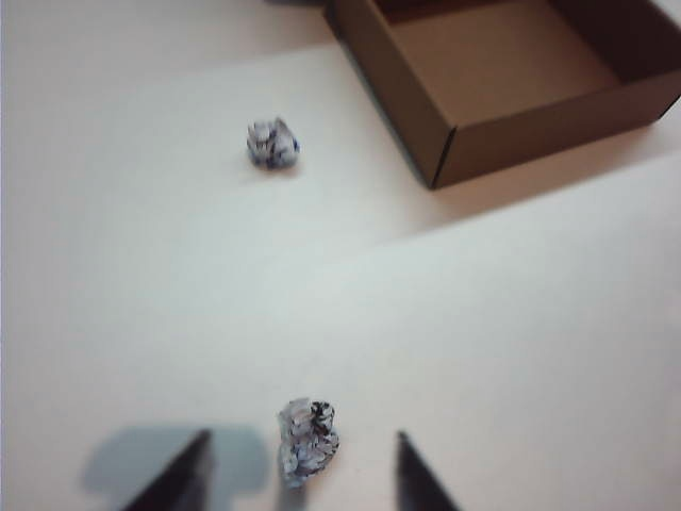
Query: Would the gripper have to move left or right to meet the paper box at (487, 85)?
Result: right
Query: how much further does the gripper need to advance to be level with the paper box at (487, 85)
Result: 0.343 metres
